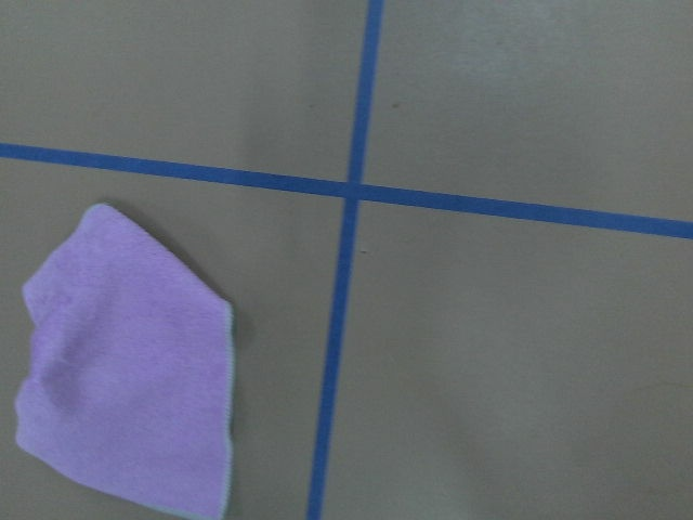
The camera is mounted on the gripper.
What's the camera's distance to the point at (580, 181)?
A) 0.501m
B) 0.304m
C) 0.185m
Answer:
B)
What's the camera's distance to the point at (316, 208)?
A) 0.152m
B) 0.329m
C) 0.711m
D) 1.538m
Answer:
B)
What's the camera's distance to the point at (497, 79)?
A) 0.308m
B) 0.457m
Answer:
A)
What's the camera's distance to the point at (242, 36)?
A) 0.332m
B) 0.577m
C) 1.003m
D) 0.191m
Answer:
A)
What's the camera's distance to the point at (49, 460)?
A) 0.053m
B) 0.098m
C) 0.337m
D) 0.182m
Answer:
C)
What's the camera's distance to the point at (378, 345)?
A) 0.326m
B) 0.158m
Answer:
A)
